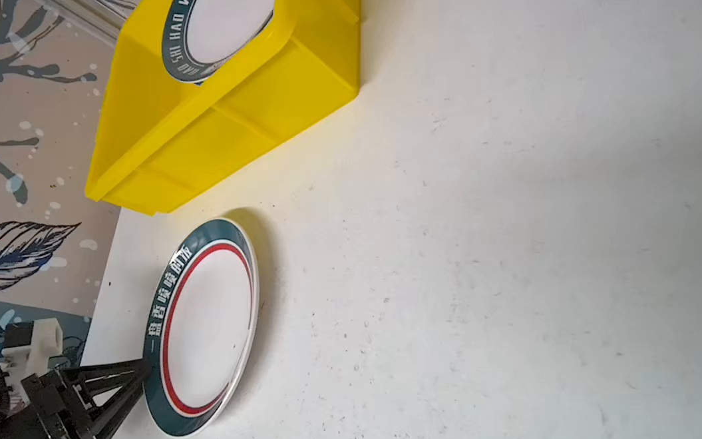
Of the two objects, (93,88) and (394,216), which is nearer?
(394,216)

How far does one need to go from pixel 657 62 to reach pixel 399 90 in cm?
16.8

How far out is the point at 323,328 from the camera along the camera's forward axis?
1.093 ft

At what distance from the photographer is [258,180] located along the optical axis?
0.46m

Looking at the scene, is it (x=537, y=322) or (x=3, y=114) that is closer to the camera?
(x=537, y=322)

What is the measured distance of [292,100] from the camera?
1.272ft

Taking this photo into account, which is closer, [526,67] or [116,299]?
[526,67]

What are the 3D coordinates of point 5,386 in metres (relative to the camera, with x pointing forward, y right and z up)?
(0.386, -0.321, -0.145)

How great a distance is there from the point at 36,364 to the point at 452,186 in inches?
16.37

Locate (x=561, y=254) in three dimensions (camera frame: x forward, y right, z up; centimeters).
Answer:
(23.9, 10.9, -1.9)

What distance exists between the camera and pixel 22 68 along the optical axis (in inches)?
27.58

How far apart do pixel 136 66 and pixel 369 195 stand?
17.11 inches

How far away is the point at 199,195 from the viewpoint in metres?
0.54

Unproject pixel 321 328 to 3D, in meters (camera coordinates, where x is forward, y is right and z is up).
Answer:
(0.335, -0.023, -0.079)

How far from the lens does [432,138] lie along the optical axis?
0.32 metres

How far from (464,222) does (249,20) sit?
284 mm

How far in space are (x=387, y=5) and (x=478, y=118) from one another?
0.16m

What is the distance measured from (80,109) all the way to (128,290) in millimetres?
337

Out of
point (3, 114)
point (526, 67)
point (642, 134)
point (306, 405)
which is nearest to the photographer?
point (642, 134)

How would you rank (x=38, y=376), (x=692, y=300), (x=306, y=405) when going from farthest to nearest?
(x=38, y=376) → (x=306, y=405) → (x=692, y=300)

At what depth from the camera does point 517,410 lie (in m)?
0.23

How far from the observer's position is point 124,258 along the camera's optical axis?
2.121 feet

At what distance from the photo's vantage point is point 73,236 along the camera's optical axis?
726 mm
